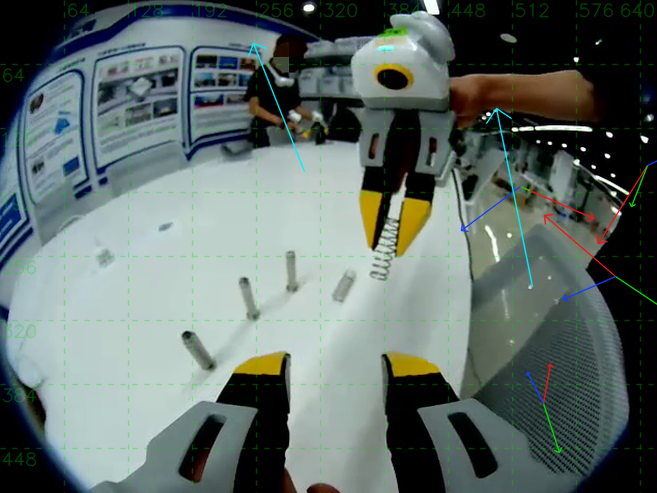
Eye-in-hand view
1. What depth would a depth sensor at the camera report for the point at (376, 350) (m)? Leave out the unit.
0.215
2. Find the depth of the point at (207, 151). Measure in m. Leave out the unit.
1.960
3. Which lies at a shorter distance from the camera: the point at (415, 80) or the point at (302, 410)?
point at (415, 80)
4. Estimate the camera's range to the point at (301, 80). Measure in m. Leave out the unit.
2.212
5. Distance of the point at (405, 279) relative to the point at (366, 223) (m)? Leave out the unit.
0.179
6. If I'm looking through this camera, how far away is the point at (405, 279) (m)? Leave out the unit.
0.317
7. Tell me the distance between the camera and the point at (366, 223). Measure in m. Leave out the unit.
0.175
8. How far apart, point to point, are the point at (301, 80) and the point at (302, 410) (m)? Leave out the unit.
3.083
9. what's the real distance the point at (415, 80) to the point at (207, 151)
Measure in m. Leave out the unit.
2.469
